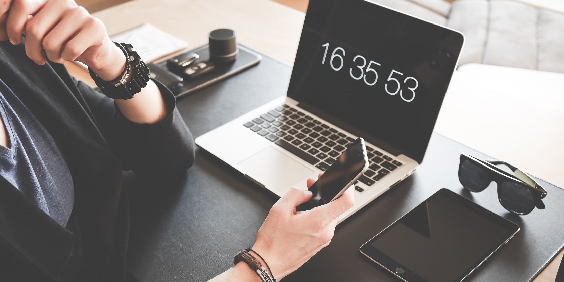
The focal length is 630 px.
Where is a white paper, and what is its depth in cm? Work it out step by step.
Pixel: (149, 43)
Edge pixels: (74, 62), (186, 42)
Size in the image = √((186 - 74)² + (62 - 42)²) = 114 px
True size ≈ 25.0 cm
Depth = focal length × true size / size in the image = 630 × 25.0 / 114 = 138.2 cm
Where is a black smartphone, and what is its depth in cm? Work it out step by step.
Pixel: (338, 176)
Edge pixels: (302, 211), (365, 145)
Size in the image = √((365 - 302)² + (211 - 145)²) = 91 px
True size ≈ 12.0 cm
Depth = focal length × true size / size in the image = 630 × 12.0 / 91 = 83.1 cm
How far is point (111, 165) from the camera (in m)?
0.96
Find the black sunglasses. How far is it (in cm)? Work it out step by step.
Pixel: (507, 183)
Edge pixels: (460, 164), (543, 203)
Size in the image = √((543 - 460)² + (203 - 164)²) = 92 px
True size ≈ 13.4 cm
Depth = focal length × true size / size in the image = 630 × 13.4 / 92 = 91.8 cm
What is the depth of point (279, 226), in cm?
82.5
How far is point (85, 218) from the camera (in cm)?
95.4
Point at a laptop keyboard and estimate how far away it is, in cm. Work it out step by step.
Pixel: (316, 141)
Edge pixels: (256, 118), (392, 171)
Size in the image = √((392 - 256)² + (171 - 118)²) = 146 px
True size ≈ 24.0 cm
Depth = focal length × true size / size in the image = 630 × 24.0 / 146 = 103.6 cm
